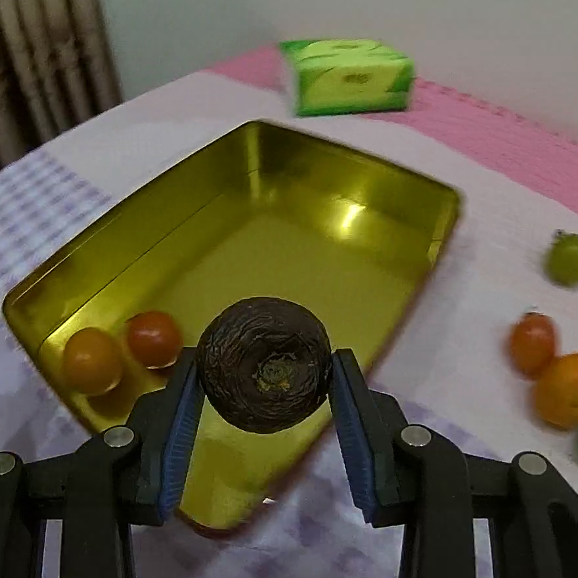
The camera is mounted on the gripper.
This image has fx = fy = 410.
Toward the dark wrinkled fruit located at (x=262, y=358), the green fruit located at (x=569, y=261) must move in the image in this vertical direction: down.
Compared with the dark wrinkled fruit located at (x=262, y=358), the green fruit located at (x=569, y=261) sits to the right in the photo.
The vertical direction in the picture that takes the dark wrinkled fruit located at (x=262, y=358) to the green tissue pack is up.
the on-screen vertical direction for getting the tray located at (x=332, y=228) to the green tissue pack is up
